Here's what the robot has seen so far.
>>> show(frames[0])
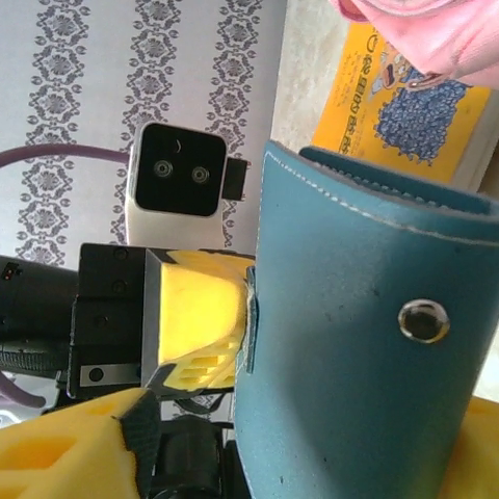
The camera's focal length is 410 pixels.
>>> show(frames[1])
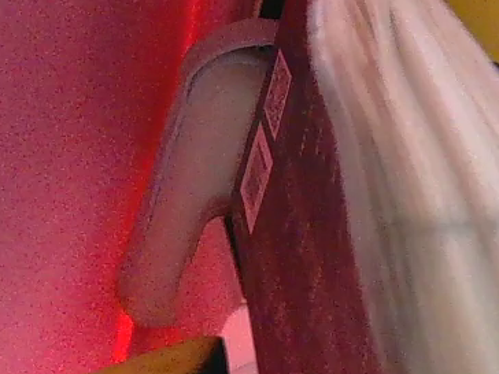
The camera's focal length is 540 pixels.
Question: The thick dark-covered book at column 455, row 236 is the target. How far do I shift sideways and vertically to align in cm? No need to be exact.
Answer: 2 centimetres right, 2 centimetres up

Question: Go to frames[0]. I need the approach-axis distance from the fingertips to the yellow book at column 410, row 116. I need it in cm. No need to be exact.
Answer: 20 centimetres

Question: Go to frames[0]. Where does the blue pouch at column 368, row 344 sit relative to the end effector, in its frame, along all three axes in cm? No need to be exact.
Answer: 1 centimetre right, 3 centimetres up, 2 centimetres back

